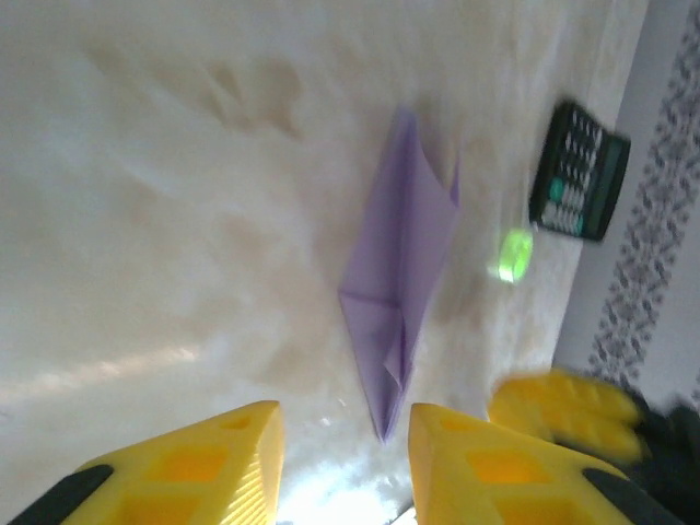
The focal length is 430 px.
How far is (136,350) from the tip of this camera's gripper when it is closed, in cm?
8.5

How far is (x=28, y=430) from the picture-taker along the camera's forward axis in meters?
0.12

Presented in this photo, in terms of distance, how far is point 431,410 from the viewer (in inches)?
3.33

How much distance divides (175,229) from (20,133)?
0.05 metres

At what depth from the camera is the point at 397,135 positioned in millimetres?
219

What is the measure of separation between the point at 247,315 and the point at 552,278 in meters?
0.46

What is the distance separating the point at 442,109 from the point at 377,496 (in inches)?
10.49

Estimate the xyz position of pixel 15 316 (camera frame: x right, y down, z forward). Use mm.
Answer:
(-87, 13, 114)

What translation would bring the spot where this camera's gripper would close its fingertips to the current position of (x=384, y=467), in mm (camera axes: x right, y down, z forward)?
(29, 110, 213)

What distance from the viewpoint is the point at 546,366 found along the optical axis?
24.55 inches

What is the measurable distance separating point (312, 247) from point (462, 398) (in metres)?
0.27

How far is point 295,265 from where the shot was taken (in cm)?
18.8

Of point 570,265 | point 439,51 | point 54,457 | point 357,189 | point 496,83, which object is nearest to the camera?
point 54,457

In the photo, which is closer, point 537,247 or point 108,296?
point 108,296

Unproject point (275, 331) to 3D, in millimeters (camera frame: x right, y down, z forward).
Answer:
(-30, 29, 189)

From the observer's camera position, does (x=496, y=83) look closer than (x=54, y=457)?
No

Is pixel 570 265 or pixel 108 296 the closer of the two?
pixel 108 296

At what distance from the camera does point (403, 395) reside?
0.944 feet

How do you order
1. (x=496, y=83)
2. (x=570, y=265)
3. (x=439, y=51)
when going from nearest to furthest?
(x=439, y=51)
(x=496, y=83)
(x=570, y=265)

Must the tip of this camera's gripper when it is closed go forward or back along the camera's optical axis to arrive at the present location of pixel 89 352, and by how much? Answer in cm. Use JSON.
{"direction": "forward", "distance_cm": 3.7}

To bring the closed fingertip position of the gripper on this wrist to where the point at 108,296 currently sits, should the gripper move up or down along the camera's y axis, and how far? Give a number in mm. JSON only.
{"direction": "up", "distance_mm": 25}

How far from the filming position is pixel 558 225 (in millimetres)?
419

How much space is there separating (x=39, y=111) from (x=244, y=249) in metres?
0.08

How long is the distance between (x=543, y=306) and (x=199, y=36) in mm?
506

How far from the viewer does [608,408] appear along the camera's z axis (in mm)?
204

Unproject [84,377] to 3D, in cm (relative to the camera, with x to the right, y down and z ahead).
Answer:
(-8.0, 3.4, 13.1)

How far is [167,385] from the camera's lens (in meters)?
0.15
